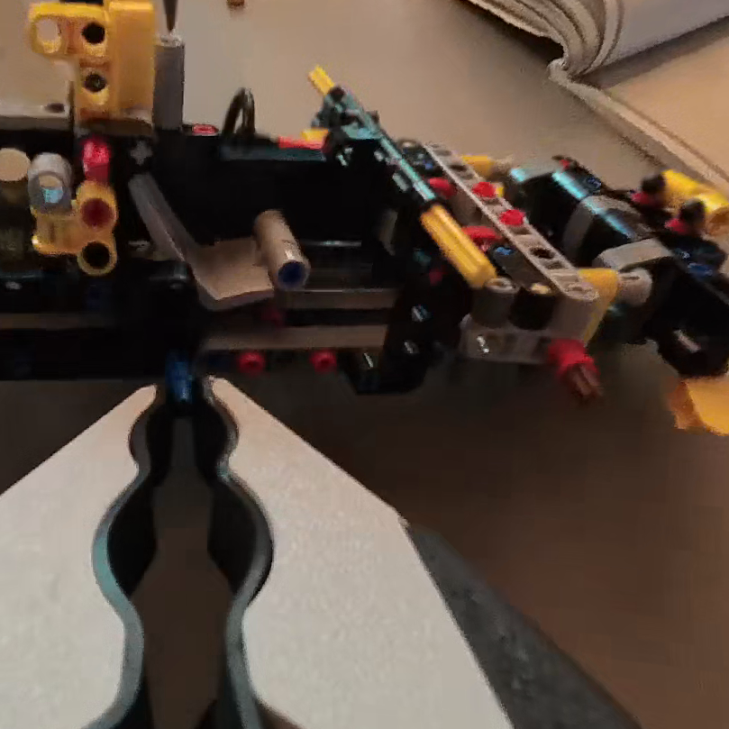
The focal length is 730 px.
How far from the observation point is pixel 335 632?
7.8cm

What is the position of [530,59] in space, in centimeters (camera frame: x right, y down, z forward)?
(5.6, -11.1, 31.5)

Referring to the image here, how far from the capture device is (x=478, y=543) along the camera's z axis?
0.623 ft

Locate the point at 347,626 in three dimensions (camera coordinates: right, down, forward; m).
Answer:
(-0.002, 0.029, 0.079)

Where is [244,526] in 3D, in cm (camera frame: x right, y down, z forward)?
(-1.7, 2.3, 9.7)

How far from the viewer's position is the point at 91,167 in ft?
0.426

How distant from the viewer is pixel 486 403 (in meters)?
0.216

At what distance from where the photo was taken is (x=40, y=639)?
0.229 feet

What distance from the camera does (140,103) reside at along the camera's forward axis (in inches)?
5.34

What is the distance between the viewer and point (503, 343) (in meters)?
0.164

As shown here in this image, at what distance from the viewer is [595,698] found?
0.250ft

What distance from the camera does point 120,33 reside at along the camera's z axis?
0.128 metres
